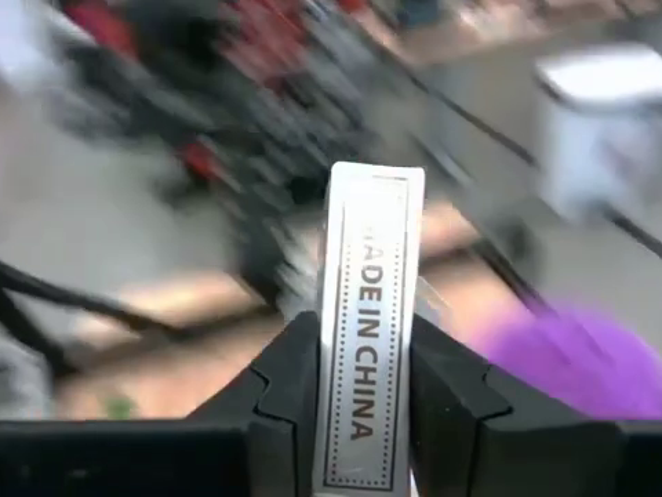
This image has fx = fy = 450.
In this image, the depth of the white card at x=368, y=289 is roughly 9 centimeters.
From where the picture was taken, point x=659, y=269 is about 178 centimeters away.
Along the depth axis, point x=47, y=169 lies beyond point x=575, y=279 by 163 centimeters.
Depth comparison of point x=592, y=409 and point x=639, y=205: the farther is point x=639, y=205.
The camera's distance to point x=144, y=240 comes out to 246 centimeters.
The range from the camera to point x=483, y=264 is 75 centimeters.
